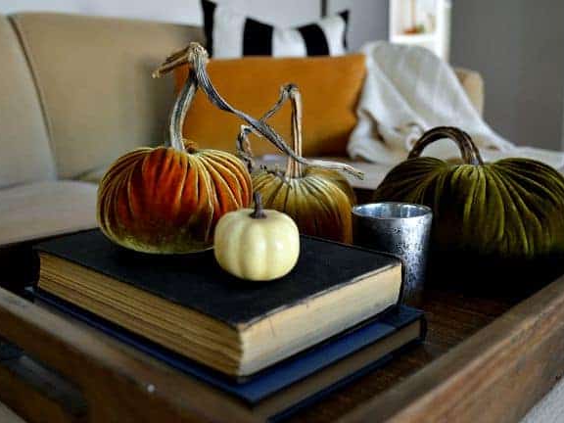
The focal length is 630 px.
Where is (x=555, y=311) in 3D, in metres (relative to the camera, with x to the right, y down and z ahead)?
(0.21, 0.08, 0.47)

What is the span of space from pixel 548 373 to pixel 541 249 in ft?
0.53

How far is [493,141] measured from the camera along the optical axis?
5.58ft

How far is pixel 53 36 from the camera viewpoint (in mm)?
1619

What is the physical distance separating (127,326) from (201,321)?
0.09 m

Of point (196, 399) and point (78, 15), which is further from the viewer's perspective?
point (78, 15)

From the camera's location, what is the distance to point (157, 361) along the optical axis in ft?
1.26

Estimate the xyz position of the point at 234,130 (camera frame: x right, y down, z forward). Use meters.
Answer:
(-0.12, -0.21, 1.64)

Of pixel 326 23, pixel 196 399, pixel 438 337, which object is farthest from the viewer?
pixel 326 23

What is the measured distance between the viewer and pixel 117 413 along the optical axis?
14.6 inches

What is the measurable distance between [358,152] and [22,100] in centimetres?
86

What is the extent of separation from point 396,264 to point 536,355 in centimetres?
12

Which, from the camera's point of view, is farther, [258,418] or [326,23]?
[326,23]

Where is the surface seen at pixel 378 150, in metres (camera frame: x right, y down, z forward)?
(0.26, -0.16, 1.68)

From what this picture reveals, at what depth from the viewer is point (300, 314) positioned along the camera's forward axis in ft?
1.34

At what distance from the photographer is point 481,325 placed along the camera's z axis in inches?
22.3

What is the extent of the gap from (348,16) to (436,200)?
5.00 ft

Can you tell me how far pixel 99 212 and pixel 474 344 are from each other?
320 millimetres

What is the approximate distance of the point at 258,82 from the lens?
1.68 meters

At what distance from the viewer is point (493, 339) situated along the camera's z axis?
1.33 ft

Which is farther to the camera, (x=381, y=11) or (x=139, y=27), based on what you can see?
(x=381, y=11)

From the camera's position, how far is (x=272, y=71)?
1702 mm

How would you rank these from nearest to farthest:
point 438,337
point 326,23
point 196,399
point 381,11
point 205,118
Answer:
point 196,399, point 438,337, point 205,118, point 326,23, point 381,11
